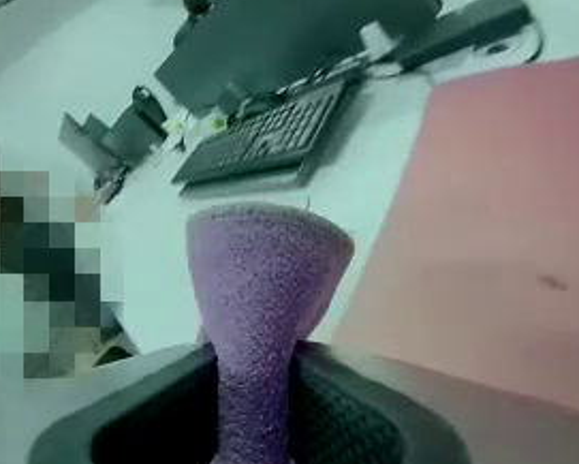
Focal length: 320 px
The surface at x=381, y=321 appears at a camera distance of 0.213 metres.
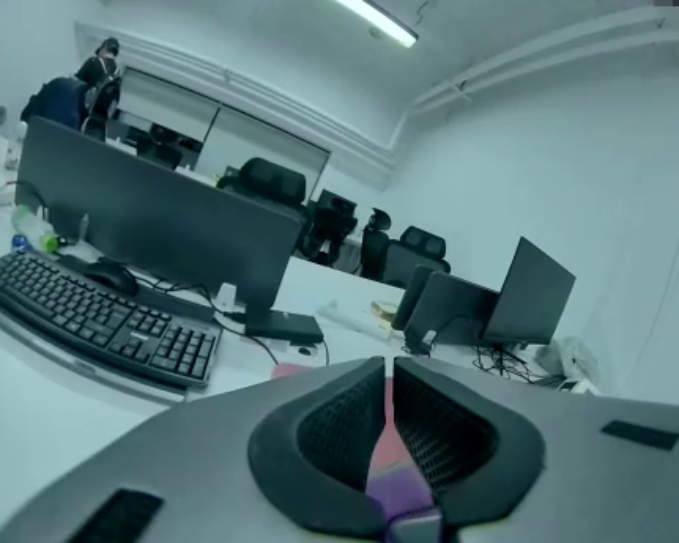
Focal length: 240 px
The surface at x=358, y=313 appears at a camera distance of 0.781 metres.
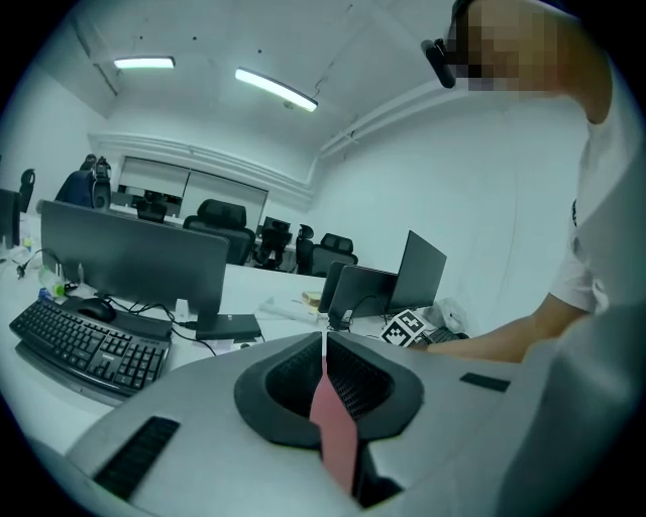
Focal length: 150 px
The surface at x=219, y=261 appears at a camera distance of 0.375 metres.
